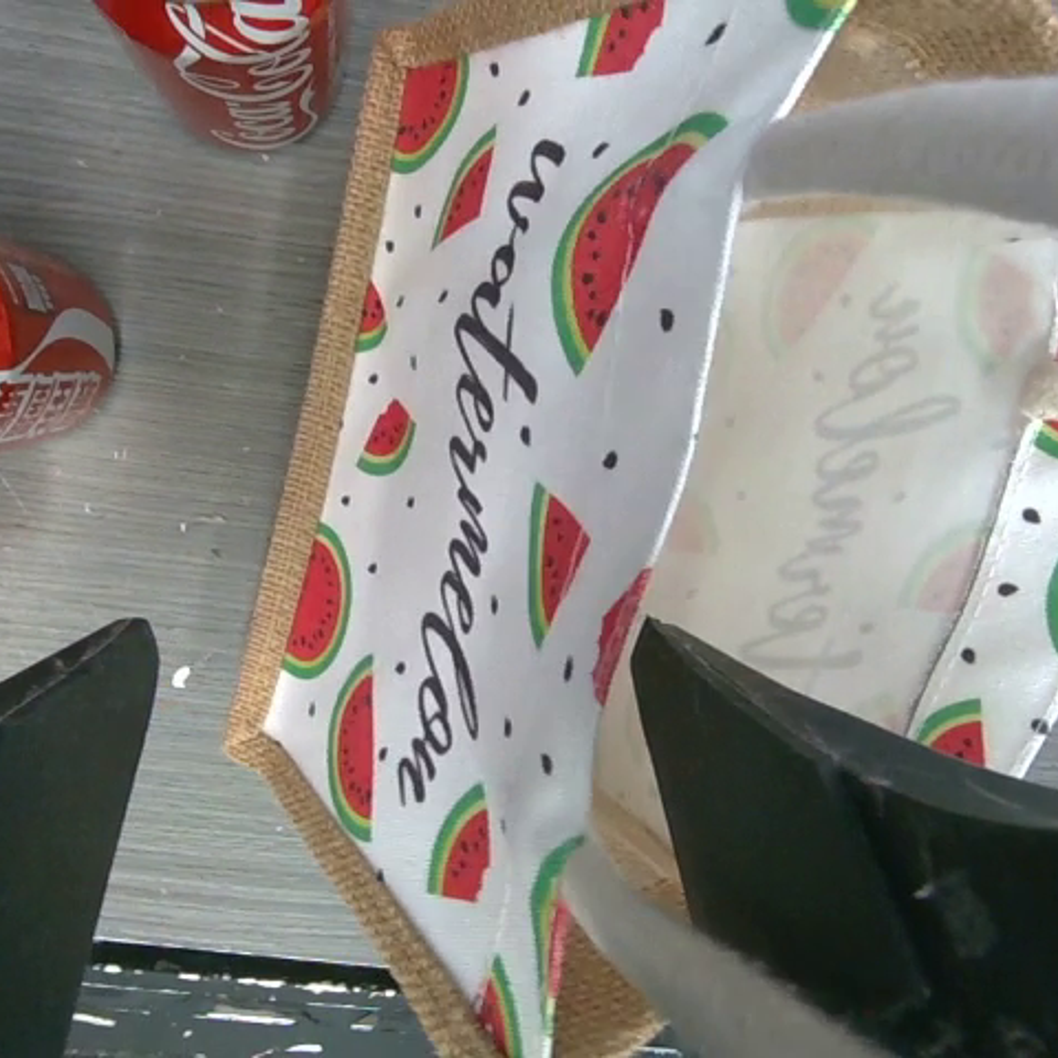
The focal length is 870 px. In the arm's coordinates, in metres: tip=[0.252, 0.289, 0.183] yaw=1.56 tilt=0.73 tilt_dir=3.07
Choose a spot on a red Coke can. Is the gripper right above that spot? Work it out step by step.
Red Coke can: pixel (243, 67)
Spot straight below the gripper: (373, 518)
Gap right in the image ~ -0.032 m
Gap up in the image ~ 0.120 m
Image right, in the arm's axes = (cos(yaw), sin(yaw)) = (cos(1.56), sin(1.56)) = (0.011, 1.000)
Image up, in the arm's axes = (-sin(yaw), cos(yaw)) = (-1.000, 0.011)
Move = gap right * image right + gap up * image up = -0.032 * (0.011, 1.000) + 0.120 * (-1.000, 0.011) = (-0.120, -0.031) m
Goal = tip + move = (0.252, 0.289) + (-0.120, -0.031) = (0.132, 0.258) m
Length of the move = sqrt((-0.120)**2 + (-0.031)**2) = 0.124 m
Lined up (within 0.02 m)? 0.124 >= 0.02, so no
